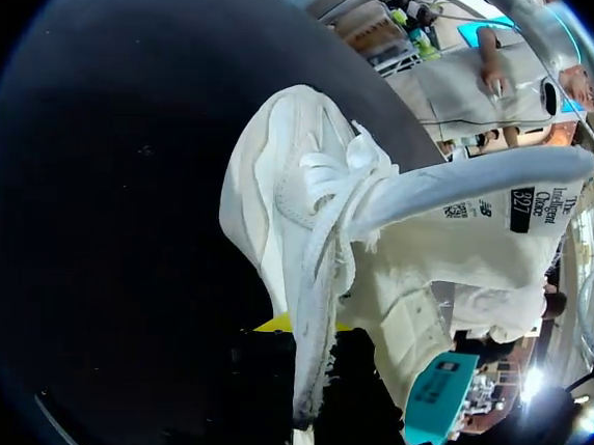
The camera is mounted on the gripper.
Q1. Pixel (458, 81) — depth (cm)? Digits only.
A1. 52.6

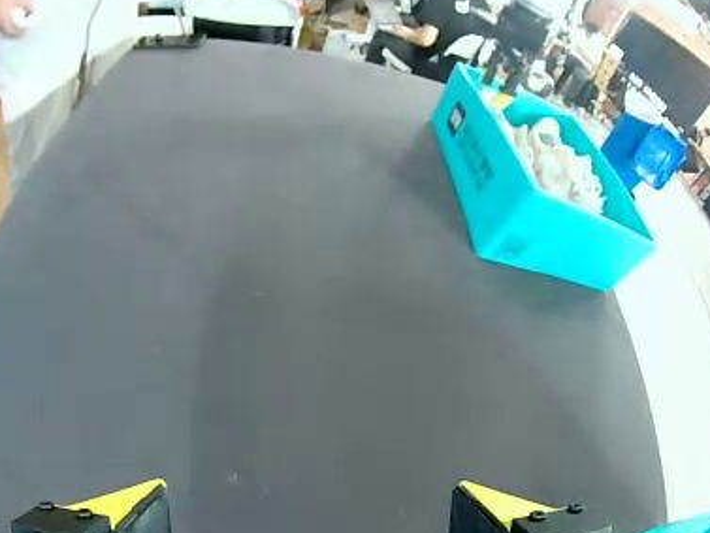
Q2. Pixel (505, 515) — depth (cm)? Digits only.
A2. 7.8

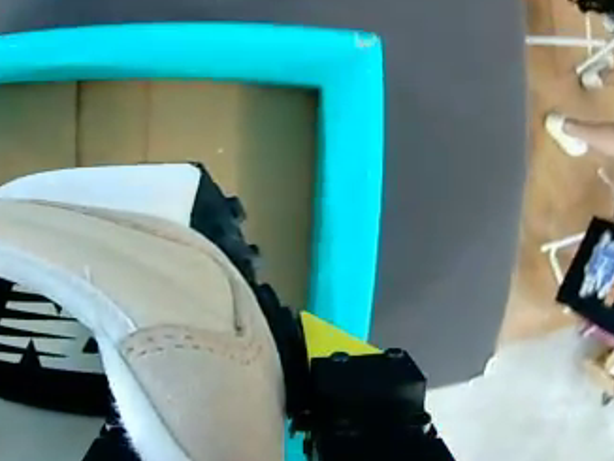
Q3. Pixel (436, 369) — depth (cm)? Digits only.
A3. 42.8

